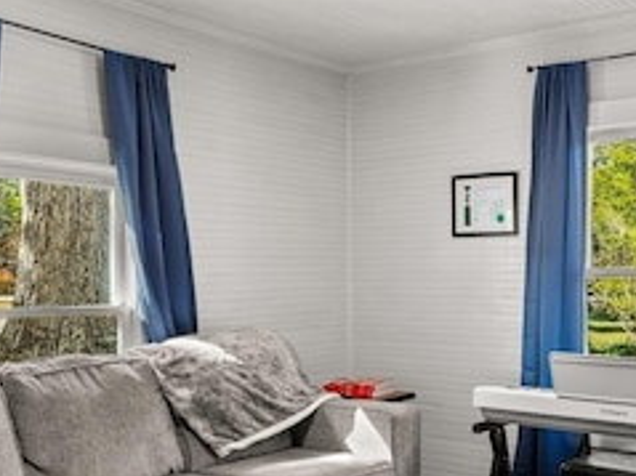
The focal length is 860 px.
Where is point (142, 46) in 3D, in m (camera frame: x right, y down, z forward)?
(-0.80, -0.90, 4.39)

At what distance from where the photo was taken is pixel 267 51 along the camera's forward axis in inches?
195

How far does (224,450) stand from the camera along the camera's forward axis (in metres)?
3.68

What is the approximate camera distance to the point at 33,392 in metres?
3.40

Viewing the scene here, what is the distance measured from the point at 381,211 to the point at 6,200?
2.08 metres

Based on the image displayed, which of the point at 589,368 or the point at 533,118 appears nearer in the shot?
the point at 589,368

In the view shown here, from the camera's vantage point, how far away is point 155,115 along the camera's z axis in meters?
4.32

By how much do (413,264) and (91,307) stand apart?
1.79 m

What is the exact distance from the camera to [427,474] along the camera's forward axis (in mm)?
4909

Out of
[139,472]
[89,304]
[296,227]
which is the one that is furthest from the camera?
[296,227]

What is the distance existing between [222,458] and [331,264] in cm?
176

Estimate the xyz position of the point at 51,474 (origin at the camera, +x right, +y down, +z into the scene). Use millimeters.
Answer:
(-940, 866, 3273)

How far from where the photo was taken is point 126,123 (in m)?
4.19

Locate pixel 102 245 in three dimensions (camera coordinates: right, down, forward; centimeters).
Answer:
(-98, 5, 427)

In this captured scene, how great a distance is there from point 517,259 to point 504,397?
0.96 m

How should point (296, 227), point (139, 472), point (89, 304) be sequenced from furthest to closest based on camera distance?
point (296, 227)
point (89, 304)
point (139, 472)

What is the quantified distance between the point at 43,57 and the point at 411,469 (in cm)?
241

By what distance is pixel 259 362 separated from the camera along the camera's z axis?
4.03 m

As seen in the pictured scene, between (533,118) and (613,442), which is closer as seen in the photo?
(613,442)

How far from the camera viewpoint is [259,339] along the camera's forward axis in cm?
424

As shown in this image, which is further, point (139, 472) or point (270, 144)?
point (270, 144)

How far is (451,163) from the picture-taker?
15.9 ft

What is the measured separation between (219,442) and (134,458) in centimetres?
38
